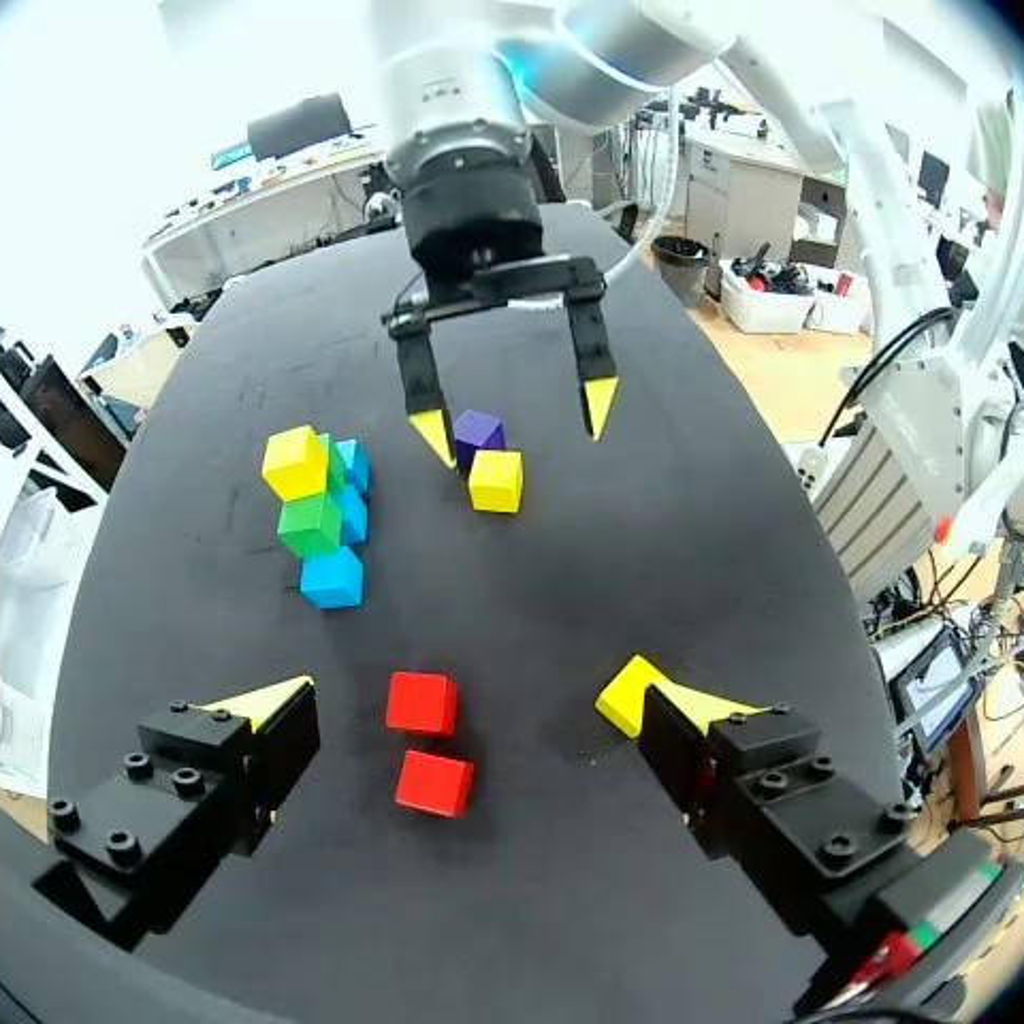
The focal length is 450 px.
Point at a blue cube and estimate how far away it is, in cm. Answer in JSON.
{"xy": [331, 577], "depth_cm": 26.6}
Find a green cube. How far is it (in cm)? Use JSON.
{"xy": [312, 521], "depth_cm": 25.2}
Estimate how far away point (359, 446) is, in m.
0.333
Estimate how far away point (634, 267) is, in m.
0.482
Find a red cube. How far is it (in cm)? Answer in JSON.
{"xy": [436, 784], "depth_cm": 19.3}
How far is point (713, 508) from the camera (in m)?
0.286
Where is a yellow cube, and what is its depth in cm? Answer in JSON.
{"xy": [496, 470], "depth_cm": 29.2}
